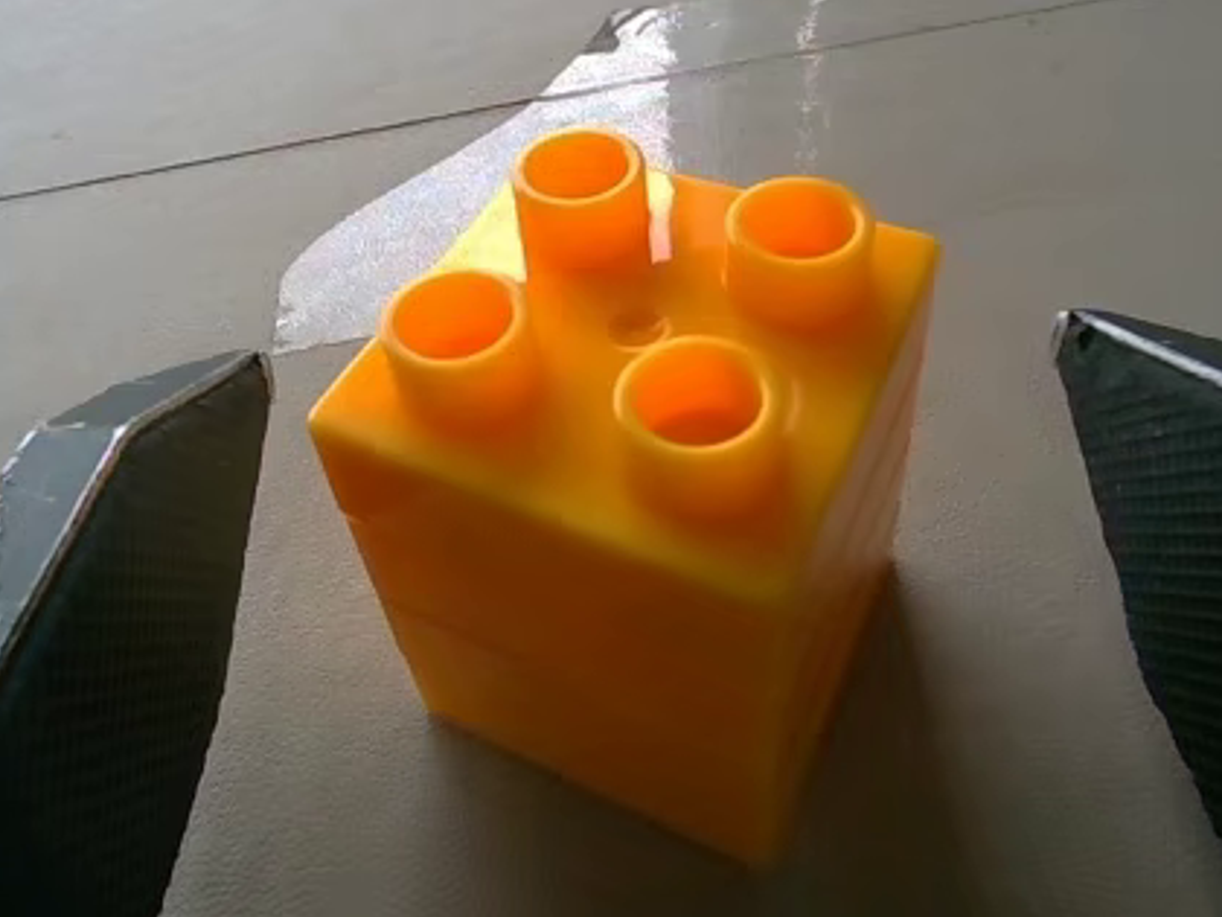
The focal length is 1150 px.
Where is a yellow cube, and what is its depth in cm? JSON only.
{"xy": [635, 490], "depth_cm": 7.2}
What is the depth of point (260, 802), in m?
0.10
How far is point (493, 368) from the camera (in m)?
0.07
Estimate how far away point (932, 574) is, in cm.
10.4
